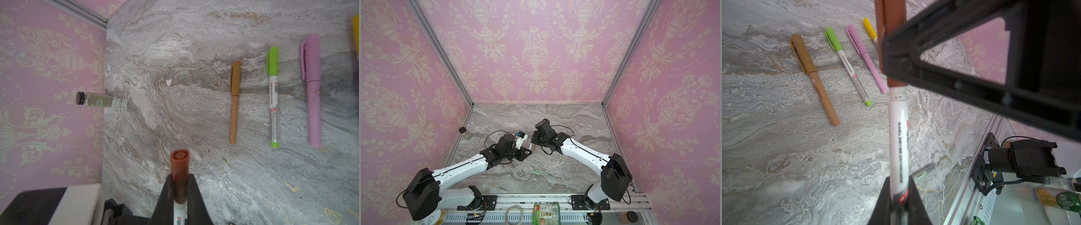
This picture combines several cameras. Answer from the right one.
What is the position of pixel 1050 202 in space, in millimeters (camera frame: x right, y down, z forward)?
(576, 330, 484)

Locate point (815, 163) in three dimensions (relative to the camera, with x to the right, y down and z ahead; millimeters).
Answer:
(-113, 66, 167)

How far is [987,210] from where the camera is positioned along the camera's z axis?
334mm

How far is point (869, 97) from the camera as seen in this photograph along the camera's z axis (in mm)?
226

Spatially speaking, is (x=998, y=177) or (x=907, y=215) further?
(x=998, y=177)

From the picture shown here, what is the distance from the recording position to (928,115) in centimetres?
30.8

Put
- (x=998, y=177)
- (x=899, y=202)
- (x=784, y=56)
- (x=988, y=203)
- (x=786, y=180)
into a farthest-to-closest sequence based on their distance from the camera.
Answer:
(x=998, y=177) → (x=988, y=203) → (x=784, y=56) → (x=786, y=180) → (x=899, y=202)

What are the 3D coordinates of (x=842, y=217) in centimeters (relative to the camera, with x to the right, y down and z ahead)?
(-7.8, 13.4, 16.8)

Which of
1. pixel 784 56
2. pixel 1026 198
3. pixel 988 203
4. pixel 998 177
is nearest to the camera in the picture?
pixel 784 56

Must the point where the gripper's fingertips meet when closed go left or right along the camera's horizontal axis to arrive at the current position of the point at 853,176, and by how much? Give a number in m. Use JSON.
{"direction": "left", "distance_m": 0.068}

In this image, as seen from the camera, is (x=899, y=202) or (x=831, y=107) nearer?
(x=899, y=202)

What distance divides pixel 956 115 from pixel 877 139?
0.851 ft

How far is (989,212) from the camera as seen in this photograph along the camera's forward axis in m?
0.337

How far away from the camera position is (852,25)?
0.240m

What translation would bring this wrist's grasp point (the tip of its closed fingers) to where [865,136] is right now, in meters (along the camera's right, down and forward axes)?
(-0.058, -0.010, 0.118)

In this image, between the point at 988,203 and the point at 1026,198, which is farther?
the point at 1026,198

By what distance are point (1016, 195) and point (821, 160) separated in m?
0.616

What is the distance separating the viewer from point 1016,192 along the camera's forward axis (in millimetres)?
448

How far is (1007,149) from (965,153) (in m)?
0.110

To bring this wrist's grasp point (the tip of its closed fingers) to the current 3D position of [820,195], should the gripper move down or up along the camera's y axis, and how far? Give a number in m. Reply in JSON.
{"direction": "down", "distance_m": 0.052}

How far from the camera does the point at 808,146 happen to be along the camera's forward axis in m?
0.168

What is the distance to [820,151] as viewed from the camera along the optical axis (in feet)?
0.570

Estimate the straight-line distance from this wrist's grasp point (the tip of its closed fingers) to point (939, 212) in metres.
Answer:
0.228

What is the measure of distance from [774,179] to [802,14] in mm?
229

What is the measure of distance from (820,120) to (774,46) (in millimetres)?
114

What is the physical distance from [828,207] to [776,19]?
0.852ft

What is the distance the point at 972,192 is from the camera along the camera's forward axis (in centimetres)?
32.2
